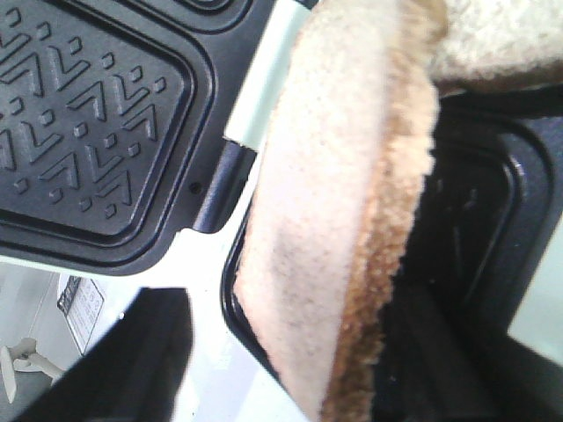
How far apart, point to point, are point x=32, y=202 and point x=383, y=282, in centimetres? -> It comes to 17.0 centimetres.
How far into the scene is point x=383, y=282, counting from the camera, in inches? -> That's 4.3 inches.
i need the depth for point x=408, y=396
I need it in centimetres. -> Around 9.2 centimetres.
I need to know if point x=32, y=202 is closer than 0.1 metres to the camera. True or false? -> False
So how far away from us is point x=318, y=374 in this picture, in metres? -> That's 0.119 metres.
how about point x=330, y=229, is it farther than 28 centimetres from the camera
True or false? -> False
